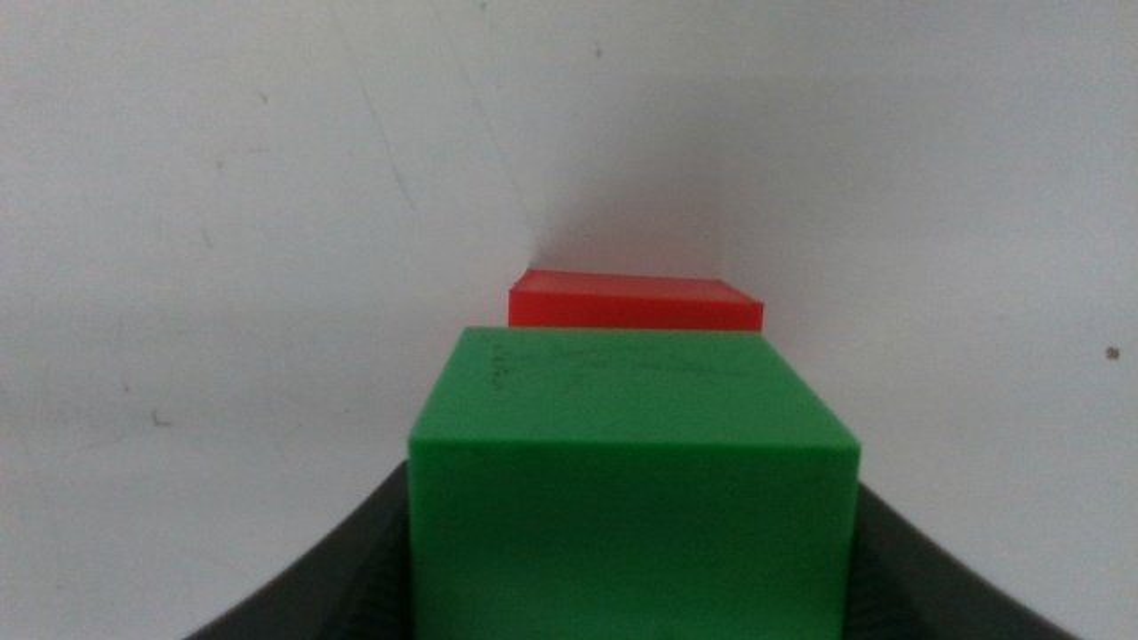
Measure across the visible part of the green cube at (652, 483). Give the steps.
Real size ~ 5.3 cm
Edge pixels: (409, 483), (856, 483)
Size in the image = 856 - 409 = 447 px
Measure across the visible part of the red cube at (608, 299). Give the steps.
Real size ~ 5.8 cm
Edge pixels: (510, 297), (762, 304)
Size in the image = sqrt((762 - 510)**2 + (304 - 297)**2) = 252 px
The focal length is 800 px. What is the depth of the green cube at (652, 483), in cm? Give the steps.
Depth = focal length * real size / size in the image = 800 * 5.3 / 447 = 9.5 cm
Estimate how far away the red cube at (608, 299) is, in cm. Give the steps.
Depth = focal length * real size / size in the image = 800 * 5.8 / 252 = 18.4 cm
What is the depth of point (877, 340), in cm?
20.7
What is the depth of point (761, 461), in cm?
9.5
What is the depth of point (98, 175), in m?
0.202
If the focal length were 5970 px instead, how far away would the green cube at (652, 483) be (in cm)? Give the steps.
Depth = focal length * real size / size in the image = 5970 * 5.3 / 447 = 70.8 cm
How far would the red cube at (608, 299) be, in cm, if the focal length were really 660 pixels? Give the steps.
Depth = focal length * real size / size in the image = 660 * 5.8 / 252 = 15.2 cm
